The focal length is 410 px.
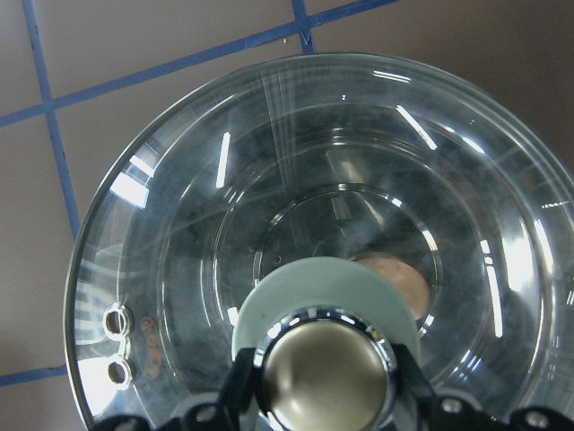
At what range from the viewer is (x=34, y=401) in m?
0.382

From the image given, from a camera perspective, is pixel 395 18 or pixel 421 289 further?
pixel 395 18

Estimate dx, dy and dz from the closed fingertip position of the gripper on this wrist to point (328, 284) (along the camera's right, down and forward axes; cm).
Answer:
(0.3, -3.2, 0.2)

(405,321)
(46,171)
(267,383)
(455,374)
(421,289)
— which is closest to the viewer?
(267,383)

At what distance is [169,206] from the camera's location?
0.239 m

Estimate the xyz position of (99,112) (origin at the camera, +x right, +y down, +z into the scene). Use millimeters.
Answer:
(-174, -90, 372)

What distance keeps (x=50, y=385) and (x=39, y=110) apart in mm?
254

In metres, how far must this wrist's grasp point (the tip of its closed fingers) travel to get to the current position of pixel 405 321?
0.038

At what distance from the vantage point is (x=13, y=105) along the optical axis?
15.21 inches

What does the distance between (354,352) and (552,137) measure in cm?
26.9

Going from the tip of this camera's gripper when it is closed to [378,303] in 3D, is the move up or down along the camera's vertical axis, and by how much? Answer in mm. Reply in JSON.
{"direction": "up", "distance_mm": 25}

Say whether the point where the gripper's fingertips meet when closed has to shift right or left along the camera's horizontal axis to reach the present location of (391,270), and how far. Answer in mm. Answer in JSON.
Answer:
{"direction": "right", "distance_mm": 55}

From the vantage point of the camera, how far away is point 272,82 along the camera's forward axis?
212mm

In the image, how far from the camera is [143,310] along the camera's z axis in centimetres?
23.3

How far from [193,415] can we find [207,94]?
152 millimetres

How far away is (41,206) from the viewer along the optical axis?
1.250ft

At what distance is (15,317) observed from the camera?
0.385m

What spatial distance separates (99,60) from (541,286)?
38.4cm

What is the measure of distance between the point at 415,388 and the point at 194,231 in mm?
174

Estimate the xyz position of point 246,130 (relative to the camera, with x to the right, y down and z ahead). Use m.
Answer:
(-0.026, -0.046, 0.233)

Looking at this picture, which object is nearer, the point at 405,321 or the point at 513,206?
the point at 405,321

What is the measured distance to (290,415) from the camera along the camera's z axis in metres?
0.137

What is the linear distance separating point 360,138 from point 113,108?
0.240m

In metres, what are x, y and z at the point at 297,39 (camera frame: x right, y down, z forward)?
(0.004, -0.144, 0.344)

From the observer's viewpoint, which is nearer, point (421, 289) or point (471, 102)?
point (471, 102)

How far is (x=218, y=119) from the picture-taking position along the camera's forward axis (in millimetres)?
221

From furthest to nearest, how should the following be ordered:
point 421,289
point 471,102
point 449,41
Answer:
point 449,41, point 421,289, point 471,102
